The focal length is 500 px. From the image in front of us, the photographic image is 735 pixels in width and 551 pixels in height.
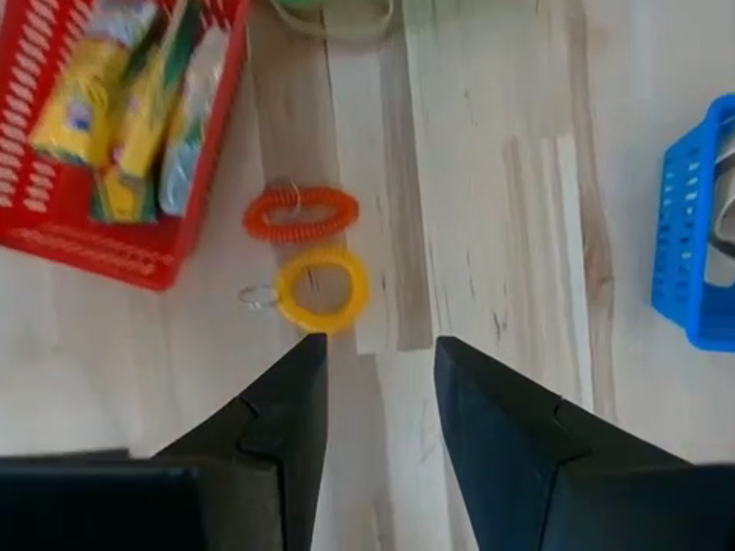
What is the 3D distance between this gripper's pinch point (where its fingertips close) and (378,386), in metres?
0.18

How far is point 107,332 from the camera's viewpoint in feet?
0.94

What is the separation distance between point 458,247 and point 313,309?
0.09 metres

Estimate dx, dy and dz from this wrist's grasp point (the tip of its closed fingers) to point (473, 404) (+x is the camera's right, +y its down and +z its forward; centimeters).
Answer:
(1.5, 0.2, -2.5)

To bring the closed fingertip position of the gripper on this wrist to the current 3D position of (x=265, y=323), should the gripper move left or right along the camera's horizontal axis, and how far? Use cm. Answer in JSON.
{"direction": "left", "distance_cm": 6.3}

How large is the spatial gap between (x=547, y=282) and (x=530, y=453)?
237mm

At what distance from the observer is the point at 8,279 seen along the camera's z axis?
28.3 centimetres

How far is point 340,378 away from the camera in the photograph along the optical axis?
0.29 metres

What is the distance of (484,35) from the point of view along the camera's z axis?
28.1 cm

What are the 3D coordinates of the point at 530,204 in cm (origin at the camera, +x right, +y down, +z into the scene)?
(9.1, -4.0, 28.6)

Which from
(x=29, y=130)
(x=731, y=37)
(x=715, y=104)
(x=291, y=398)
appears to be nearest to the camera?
(x=291, y=398)

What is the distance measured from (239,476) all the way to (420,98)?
26.9cm

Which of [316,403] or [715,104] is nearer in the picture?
[316,403]

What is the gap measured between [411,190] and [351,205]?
0.04 meters

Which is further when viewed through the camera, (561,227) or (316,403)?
(561,227)

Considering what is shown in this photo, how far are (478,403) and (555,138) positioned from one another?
9.46 inches

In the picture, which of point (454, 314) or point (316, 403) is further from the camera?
point (454, 314)

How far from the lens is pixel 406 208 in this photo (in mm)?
285

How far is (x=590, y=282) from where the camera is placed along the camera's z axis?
288mm

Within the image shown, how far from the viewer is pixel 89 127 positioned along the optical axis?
0.750 feet

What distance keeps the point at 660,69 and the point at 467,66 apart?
10.6 centimetres

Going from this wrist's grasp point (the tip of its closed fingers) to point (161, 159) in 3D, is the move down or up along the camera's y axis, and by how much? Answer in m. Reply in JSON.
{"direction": "up", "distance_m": 0.079}

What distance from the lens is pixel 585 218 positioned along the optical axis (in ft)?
0.94

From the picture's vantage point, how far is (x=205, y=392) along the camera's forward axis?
28.8 cm

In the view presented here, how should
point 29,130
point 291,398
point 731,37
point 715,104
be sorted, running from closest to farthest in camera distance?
point 291,398
point 715,104
point 29,130
point 731,37

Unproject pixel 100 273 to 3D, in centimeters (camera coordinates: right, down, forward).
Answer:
(-12.7, -0.1, 22.8)

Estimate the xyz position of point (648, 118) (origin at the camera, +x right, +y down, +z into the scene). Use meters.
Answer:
(0.156, -0.087, 0.284)
